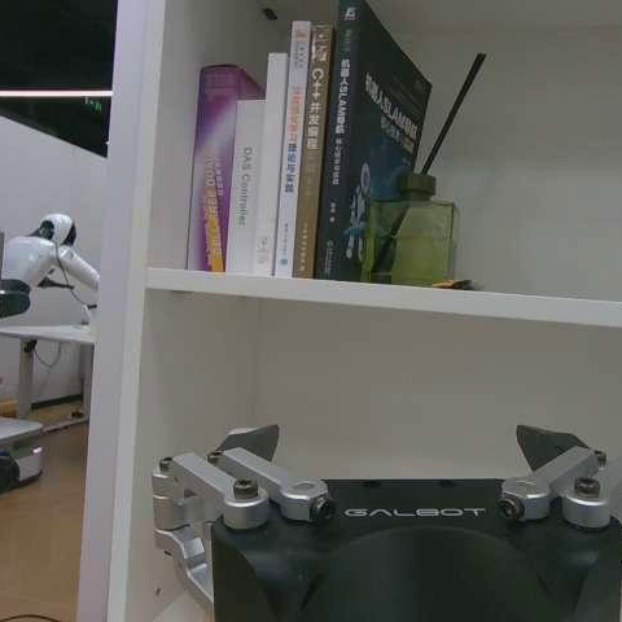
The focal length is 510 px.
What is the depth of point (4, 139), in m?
3.505
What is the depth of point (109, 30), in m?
4.579
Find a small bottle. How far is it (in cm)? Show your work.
Location: (412, 230)
Opposite edges: (367, 225), (456, 233)
Span in the image = sqrt((456 - 367)^2 + (233 - 225)^2) = 89 px
True span: about 8.8 cm
Depth = focal length * true span / span in the image = 510 * 8.8 / 89 = 50.4 cm
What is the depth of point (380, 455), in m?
0.633
